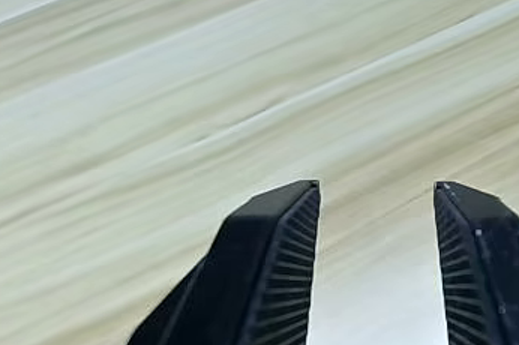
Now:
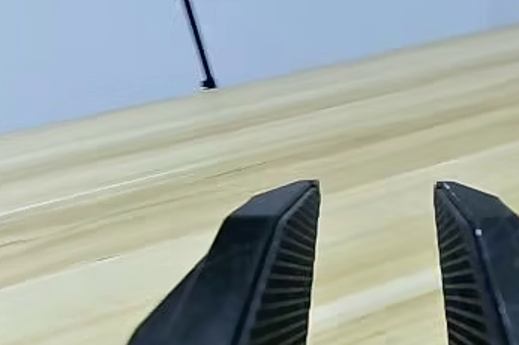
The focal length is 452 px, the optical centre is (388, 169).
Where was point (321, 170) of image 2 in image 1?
out of view
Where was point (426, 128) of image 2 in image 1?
out of view
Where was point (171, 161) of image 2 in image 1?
out of view
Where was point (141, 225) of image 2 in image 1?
out of view
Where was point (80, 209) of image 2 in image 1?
out of view
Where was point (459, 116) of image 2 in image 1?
out of view
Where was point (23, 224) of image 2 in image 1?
out of view
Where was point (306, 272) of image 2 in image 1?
on the gripper
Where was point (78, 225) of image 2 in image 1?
out of view
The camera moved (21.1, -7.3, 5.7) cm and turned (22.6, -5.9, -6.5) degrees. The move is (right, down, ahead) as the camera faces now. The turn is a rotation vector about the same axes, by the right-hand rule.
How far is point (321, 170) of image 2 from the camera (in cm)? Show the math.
Same point in image 1: out of view, so can't triangulate
Estimated depth ≈ 42.4 cm
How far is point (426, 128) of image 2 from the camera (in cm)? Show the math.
Same point in image 1: out of view, so can't triangulate
Estimated depth ≈ 47.9 cm
